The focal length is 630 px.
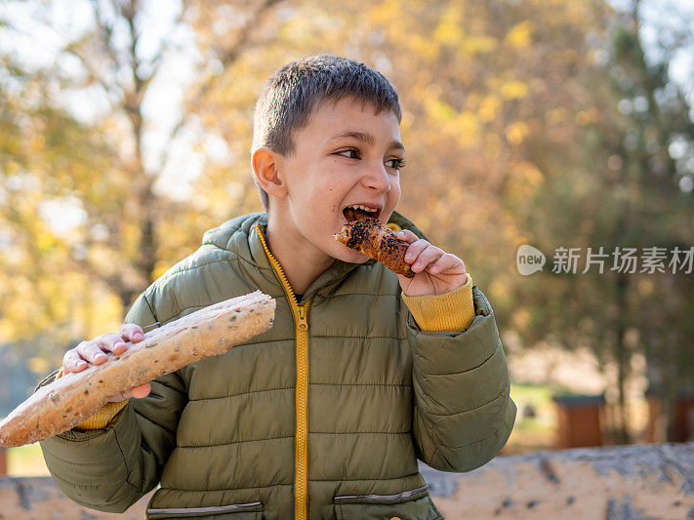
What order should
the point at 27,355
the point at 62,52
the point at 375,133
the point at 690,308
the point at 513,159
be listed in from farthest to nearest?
the point at 27,355 → the point at 513,159 → the point at 690,308 → the point at 62,52 → the point at 375,133

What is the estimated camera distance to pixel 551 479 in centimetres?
316

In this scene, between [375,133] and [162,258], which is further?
[162,258]

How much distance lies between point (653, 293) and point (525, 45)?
14.0ft

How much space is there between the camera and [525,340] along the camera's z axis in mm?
8118

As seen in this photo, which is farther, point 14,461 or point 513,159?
point 14,461

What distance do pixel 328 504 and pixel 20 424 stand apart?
2.92 feet

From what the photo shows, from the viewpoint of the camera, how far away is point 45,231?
5.99 metres

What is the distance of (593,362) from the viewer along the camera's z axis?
26.8ft

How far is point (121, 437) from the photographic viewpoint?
1755 millimetres

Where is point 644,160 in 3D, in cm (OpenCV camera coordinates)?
(348, -116, 735)

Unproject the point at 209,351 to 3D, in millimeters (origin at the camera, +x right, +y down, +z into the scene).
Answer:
(-363, 242, 1652)

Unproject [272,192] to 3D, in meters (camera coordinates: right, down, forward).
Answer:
(-0.24, -0.22, 2.03)

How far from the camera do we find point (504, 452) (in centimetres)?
925

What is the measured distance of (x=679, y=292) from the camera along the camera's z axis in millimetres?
7293

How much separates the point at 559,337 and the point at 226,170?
4.57 meters

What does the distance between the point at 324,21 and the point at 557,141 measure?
14.7 ft

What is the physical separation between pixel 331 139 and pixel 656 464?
2.52 metres

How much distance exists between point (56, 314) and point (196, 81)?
2.89 metres

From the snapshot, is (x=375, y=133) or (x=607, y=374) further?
(x=607, y=374)

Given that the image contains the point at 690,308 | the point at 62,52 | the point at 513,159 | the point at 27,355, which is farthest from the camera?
the point at 27,355

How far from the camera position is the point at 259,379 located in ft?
6.47

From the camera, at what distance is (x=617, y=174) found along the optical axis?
751cm
